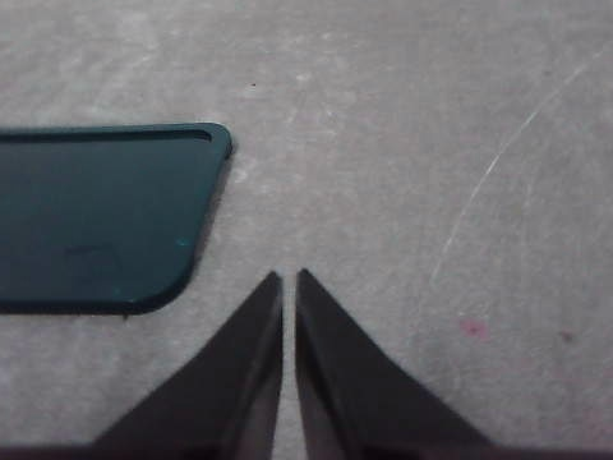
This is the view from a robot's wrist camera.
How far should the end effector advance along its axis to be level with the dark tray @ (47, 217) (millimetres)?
The fingertips would draw even with the dark tray @ (47, 217) after a forward move of 195 mm.
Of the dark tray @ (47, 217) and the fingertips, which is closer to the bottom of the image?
The fingertips are closer to the bottom edge than the dark tray @ (47, 217).
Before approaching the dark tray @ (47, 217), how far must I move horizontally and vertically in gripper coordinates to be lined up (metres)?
To center the dark tray @ (47, 217) on the tool axis, the gripper moves 0.139 m left and 0.085 m down.
